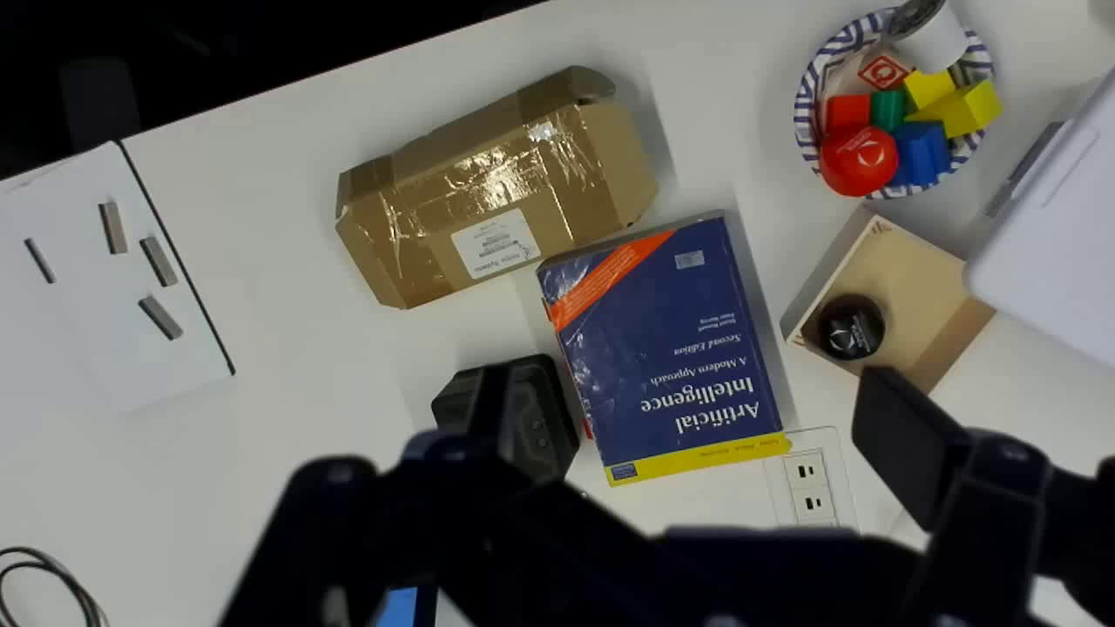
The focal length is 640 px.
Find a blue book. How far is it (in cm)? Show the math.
Location: (663, 340)
Edges: (633, 234), (696, 448)
Size in pixels = sqrt((696 - 633)^2 + (448 - 234)^2) = 223 px
Real size ≈ 21.9 cm
Distance = focal length * real size / size in pixels = 640 * 21.9 / 223 = 62.9 cm
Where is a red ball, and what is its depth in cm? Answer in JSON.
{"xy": [860, 160], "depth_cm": 50.1}
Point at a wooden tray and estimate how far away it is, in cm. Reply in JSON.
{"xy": [914, 295], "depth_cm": 58.9}
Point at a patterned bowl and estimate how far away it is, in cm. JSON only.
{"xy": [810, 113], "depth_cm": 53.6}
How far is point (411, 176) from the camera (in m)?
0.58
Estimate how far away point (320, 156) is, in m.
0.66
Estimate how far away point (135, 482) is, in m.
0.85
